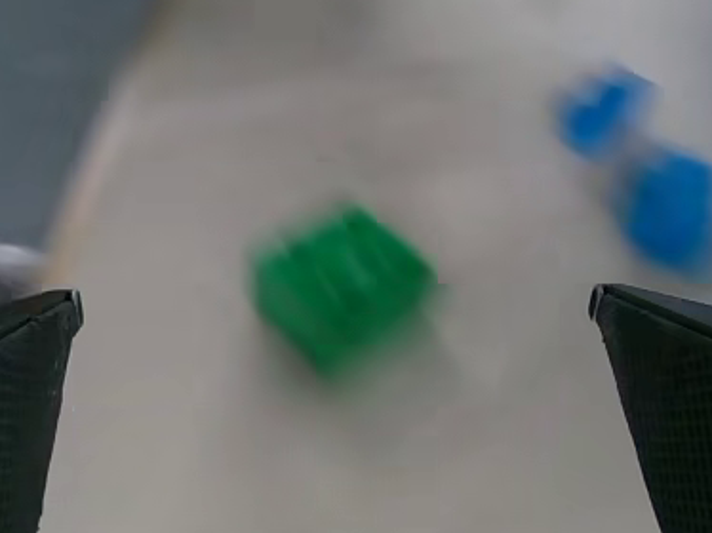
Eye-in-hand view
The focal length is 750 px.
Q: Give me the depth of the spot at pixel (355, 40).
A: 11.1 in
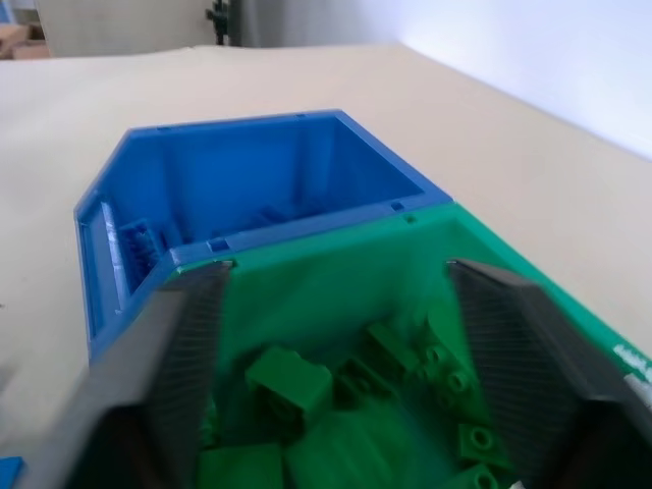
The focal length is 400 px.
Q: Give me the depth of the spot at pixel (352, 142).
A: 10.3 in
